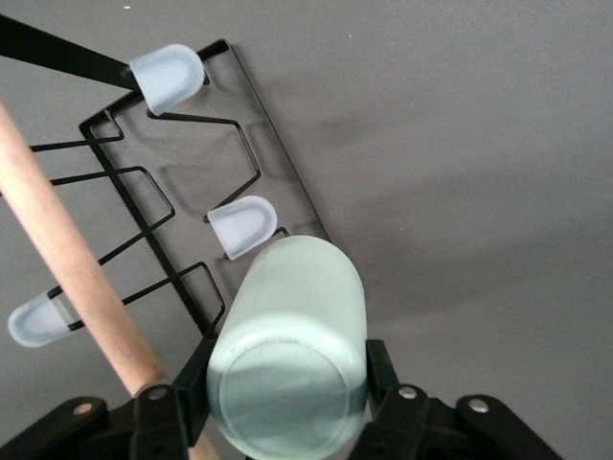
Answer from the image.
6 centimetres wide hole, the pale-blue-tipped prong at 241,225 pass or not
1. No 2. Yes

2

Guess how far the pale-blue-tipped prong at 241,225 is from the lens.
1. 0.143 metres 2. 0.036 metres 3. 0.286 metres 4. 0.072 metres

1

